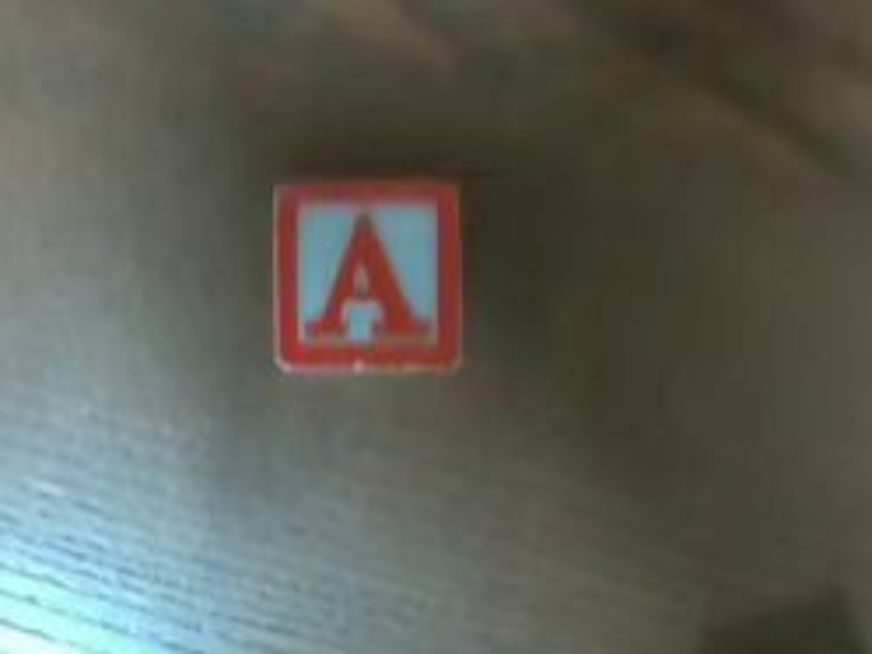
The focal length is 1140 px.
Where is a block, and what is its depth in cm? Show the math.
Location: (365, 232)
Endpoints: (369, 183), (369, 368)
Size in pixels = 368 - 183 = 185 px
Real size ≈ 3.0 cm
Distance = focal length × real size / size in pixels = 1140 × 3.0 / 185 = 18.5 cm
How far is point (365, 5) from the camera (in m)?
0.213
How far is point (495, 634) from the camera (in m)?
0.216
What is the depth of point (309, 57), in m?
0.213
